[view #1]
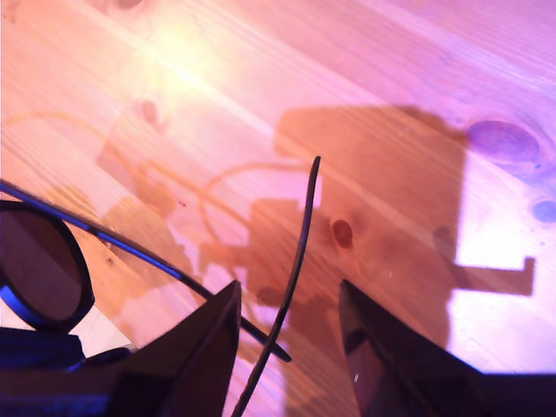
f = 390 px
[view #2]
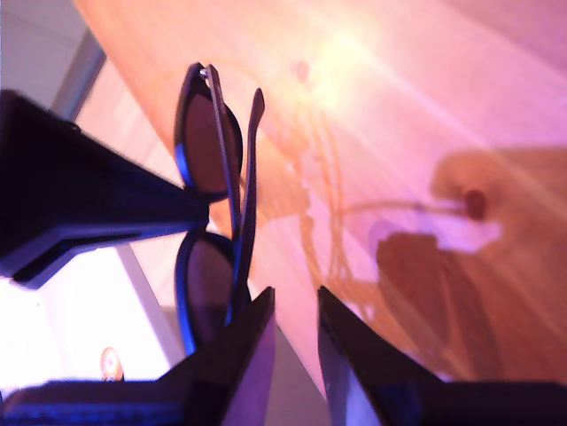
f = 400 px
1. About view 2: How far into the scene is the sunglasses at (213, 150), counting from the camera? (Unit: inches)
7.6 inches
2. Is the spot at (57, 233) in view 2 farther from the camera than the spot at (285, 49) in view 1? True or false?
false
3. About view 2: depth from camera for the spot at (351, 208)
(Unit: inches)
10.5 inches
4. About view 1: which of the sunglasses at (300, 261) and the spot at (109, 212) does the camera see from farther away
the spot at (109, 212)
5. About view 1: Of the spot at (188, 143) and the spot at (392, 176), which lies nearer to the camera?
the spot at (392, 176)
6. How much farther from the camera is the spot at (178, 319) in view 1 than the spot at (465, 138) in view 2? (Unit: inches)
1.6 inches
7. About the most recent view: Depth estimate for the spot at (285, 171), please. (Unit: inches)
11.9 inches
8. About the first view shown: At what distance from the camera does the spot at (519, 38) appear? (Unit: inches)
8.0 inches
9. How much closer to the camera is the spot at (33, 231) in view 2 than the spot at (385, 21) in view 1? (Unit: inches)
3.4 inches
